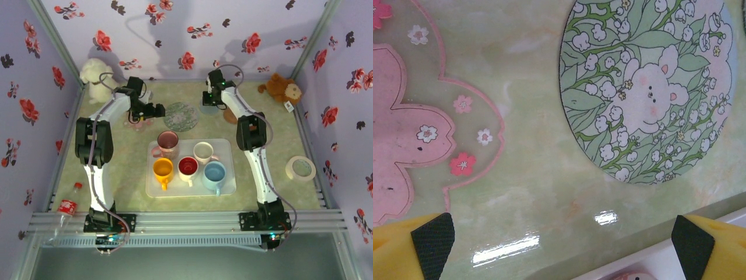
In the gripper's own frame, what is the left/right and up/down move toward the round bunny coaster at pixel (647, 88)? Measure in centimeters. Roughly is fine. right: 7 cm and up: 2 cm
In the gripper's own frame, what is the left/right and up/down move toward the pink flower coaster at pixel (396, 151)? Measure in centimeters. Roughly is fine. left: 9 cm and up: 0 cm
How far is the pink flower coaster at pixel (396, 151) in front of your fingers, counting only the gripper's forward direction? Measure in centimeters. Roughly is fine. ~4 cm
